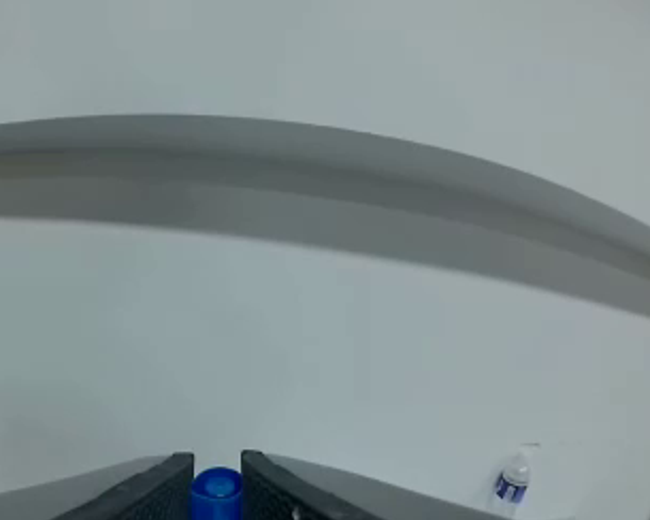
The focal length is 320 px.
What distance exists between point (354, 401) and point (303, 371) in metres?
0.10

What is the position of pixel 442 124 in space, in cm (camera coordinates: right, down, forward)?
(16.0, -17.6, 43.4)

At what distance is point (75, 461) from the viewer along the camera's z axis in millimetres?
418

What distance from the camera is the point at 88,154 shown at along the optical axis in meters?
0.47

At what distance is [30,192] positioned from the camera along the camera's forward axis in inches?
17.18

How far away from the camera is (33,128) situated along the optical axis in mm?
350

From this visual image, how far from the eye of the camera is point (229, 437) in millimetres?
488

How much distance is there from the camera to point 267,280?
518 millimetres

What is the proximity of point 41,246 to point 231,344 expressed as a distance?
0.40 m

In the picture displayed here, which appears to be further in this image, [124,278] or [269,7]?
[124,278]

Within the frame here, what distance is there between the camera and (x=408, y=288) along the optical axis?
566 millimetres

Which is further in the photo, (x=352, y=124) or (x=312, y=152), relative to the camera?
(x=312, y=152)

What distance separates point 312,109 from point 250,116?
0.08 meters

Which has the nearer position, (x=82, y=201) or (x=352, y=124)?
(x=352, y=124)

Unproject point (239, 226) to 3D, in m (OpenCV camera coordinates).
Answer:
(-0.135, -0.056, 0.514)

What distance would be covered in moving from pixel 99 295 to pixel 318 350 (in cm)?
39.3

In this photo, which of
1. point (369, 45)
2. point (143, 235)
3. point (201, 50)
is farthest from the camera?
point (143, 235)

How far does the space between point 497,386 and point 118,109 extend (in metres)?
0.78

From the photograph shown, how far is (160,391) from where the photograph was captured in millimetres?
468

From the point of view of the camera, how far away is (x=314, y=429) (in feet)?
1.71

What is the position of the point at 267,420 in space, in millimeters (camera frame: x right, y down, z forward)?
(-85, 273, 504)

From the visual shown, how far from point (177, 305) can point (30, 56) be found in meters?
0.49

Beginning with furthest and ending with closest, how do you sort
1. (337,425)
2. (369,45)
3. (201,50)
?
(337,425) → (369,45) → (201,50)
